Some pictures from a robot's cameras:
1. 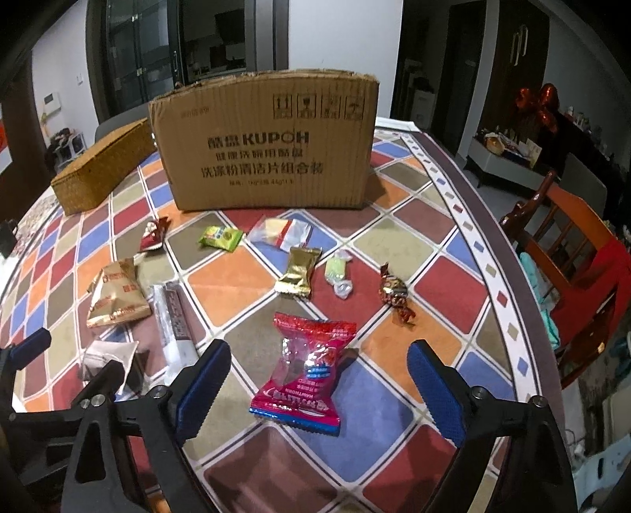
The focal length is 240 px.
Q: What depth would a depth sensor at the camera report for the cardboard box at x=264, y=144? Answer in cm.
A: About 20.8 centimetres.
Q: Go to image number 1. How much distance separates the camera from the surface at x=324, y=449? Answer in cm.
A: Depth: 12.6 centimetres.
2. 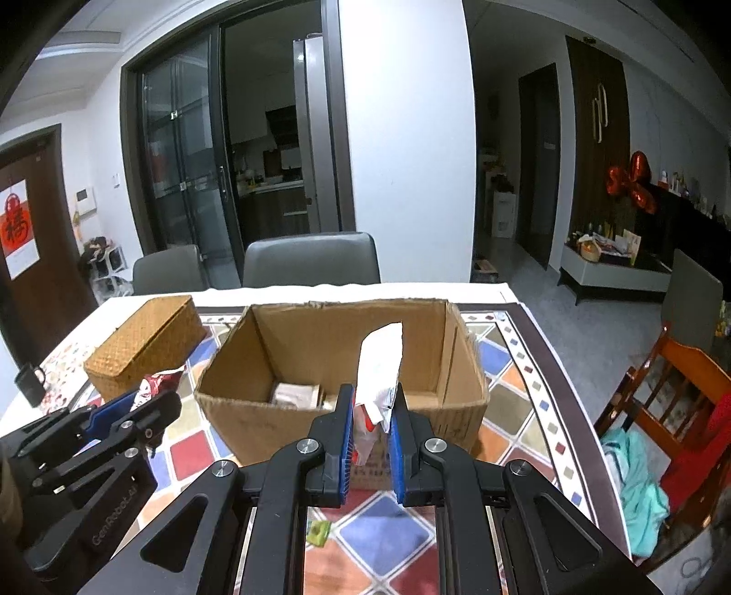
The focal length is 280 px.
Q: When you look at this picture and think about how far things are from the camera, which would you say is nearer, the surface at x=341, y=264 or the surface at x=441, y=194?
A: The surface at x=341, y=264 is closer.
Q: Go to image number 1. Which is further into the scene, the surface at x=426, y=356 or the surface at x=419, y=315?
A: Farther: the surface at x=419, y=315
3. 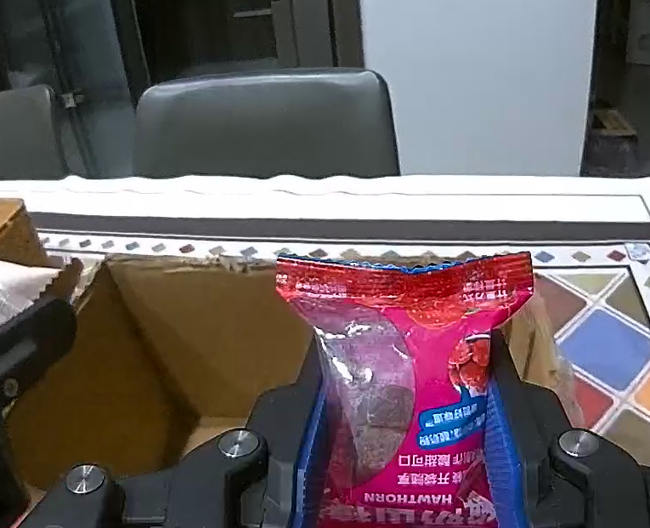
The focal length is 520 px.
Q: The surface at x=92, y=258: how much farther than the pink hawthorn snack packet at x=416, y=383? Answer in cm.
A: About 45.9 centimetres further away.
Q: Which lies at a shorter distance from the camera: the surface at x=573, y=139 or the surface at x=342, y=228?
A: I'd say the surface at x=342, y=228.
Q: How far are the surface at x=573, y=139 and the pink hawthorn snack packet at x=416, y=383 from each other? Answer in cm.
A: I get 138.5 centimetres.
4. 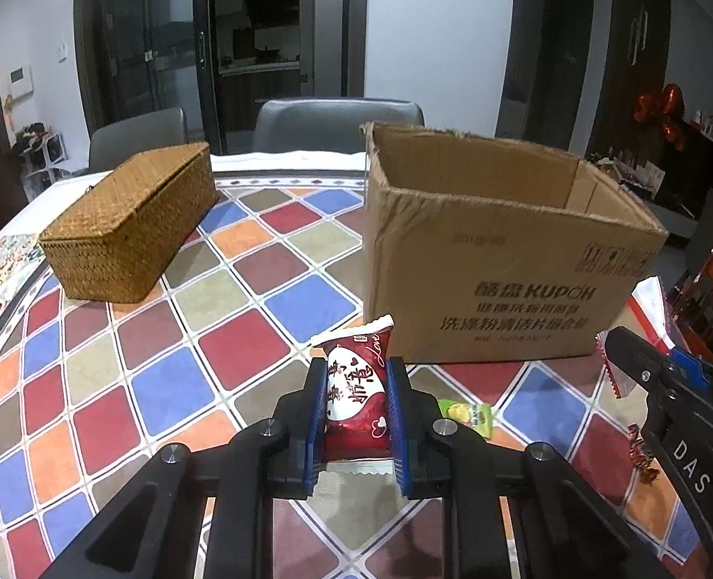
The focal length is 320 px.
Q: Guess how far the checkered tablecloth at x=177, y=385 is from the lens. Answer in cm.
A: It's 23.2 centimetres away.
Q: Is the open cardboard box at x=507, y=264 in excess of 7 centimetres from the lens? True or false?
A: true
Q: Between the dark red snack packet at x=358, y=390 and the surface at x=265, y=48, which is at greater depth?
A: The surface at x=265, y=48, by depth.
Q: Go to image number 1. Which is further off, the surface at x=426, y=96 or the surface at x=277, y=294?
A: The surface at x=426, y=96 is further.
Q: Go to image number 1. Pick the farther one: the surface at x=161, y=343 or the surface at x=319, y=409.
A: The surface at x=161, y=343 is further.
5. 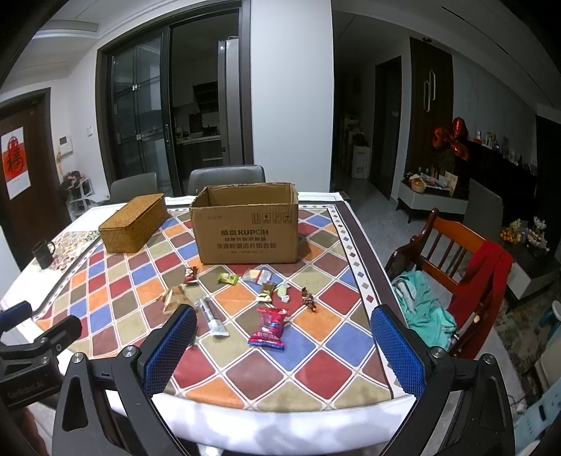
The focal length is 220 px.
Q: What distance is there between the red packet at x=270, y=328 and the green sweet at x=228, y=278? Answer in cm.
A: Around 16.9 centimetres, point to point.
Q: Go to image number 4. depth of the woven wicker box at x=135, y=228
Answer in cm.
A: Its depth is about 27.3 centimetres.
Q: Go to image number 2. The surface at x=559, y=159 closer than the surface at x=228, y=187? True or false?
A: false
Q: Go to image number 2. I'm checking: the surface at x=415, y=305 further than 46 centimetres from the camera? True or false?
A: false
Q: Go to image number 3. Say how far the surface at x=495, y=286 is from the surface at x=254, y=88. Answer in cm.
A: Just about 60.8 centimetres.
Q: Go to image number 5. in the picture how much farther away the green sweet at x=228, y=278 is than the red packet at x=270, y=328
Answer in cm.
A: The gap is 12.5 centimetres.
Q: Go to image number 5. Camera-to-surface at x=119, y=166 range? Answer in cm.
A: That's 163.8 centimetres.
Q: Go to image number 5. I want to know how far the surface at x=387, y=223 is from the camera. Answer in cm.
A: Roughly 220.9 centimetres.
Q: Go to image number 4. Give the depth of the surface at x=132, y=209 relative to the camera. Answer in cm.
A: The camera is 26.5 centimetres from the surface at x=132, y=209.
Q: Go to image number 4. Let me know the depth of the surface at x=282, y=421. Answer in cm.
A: Estimated at 7.8 centimetres.
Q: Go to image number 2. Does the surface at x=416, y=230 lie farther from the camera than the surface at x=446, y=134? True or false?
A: true
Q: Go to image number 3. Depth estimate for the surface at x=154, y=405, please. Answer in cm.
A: Close to 32.8 centimetres.
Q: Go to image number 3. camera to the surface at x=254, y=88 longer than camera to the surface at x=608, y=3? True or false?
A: false
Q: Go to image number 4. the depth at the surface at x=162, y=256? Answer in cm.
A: I'd estimate 32.9 centimetres.
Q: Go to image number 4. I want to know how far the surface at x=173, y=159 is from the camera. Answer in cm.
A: Roughly 37.1 centimetres from the viewpoint.
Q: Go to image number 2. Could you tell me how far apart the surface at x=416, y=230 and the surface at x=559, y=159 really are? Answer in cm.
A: ~183.1 centimetres
